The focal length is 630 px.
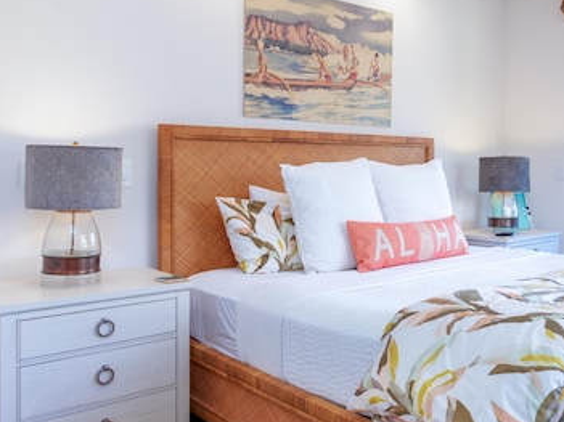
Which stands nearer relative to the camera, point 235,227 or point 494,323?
point 494,323

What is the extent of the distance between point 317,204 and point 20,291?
123 cm

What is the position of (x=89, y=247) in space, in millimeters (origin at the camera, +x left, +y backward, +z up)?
(758, -2584, -143)

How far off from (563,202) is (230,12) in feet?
9.13

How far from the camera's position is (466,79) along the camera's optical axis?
14.6 ft

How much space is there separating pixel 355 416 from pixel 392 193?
1498 millimetres

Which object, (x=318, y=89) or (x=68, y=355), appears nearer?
(x=68, y=355)

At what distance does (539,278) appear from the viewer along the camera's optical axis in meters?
2.04

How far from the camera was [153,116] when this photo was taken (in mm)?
3022

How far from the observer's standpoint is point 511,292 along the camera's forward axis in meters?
1.75

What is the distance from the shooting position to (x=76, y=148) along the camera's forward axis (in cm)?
237

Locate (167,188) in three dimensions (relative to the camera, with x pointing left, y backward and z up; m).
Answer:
(0.53, -2.99, 0.11)

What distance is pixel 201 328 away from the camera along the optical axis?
9.00 feet

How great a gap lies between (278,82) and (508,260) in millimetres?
1538

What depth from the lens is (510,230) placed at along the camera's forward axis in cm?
415

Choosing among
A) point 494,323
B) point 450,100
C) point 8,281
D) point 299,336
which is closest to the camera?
point 494,323

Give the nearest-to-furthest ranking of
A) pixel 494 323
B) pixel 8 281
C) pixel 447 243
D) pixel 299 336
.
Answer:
pixel 494 323
pixel 299 336
pixel 8 281
pixel 447 243

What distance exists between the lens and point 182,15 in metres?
3.07

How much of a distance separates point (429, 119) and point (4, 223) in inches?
107

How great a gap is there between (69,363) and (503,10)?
4053mm

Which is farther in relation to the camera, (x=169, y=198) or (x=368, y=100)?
(x=368, y=100)

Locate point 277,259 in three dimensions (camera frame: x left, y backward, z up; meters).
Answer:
(0.02, -2.86, -0.22)

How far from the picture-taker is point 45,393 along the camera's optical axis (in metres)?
2.22
